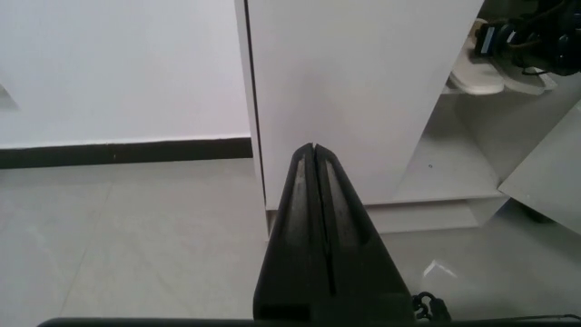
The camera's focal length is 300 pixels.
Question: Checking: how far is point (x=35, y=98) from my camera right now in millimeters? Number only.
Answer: 559

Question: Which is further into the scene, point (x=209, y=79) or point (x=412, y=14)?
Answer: point (x=209, y=79)

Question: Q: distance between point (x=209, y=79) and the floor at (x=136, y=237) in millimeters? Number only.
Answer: 343

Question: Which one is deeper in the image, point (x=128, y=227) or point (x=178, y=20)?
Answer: point (x=128, y=227)

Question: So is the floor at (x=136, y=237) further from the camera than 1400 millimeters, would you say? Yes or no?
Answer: no

